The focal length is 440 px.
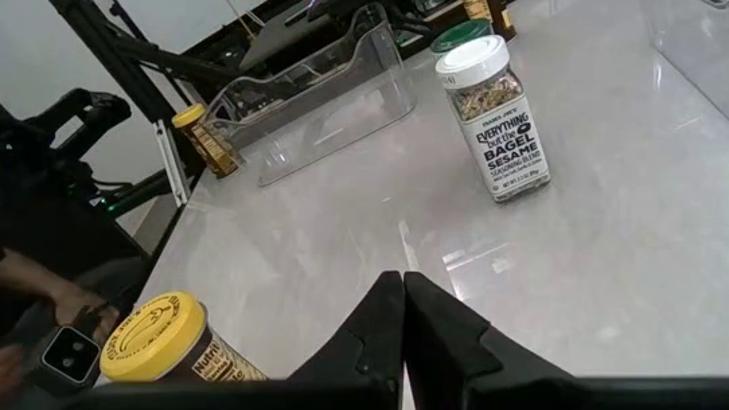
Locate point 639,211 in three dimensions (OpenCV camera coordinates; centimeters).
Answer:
(15.9, 0.4, 25.2)

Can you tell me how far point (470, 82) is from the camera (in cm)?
26.4

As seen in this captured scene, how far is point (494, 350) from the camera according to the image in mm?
66

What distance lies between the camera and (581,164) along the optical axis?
1.002ft

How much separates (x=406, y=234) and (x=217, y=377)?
0.592 ft

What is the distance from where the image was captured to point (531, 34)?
51.4 centimetres

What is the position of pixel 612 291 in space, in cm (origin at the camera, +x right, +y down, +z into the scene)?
(12.8, 4.4, 22.3)

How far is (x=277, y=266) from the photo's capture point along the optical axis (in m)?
0.396

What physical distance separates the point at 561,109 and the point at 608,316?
209 mm

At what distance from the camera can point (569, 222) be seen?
271 millimetres

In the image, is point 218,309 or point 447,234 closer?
point 447,234

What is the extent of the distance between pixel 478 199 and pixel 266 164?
34.2cm

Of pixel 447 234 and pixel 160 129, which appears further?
pixel 160 129

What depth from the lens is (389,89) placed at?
1.703ft

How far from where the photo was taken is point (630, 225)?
24.9 cm

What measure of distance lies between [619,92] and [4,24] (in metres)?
2.262

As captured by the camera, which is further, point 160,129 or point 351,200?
point 160,129

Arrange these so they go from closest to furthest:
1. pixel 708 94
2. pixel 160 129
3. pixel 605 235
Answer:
1. pixel 605 235
2. pixel 708 94
3. pixel 160 129

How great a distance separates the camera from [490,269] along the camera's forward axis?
27.3cm

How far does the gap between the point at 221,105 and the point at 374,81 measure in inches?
9.83

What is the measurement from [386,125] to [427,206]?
0.621 ft

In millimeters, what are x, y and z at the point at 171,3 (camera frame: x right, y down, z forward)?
(-728, -760, 1650)

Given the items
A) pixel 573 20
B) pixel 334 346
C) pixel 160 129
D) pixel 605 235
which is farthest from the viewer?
pixel 160 129
